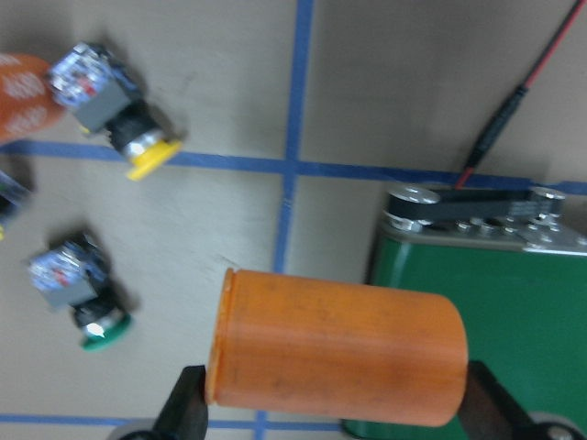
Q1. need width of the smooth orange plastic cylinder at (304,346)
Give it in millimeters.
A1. Around 44 mm

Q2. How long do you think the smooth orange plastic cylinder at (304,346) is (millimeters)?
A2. Around 82 mm

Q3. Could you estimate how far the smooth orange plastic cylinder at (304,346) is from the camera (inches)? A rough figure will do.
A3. Around 5 in

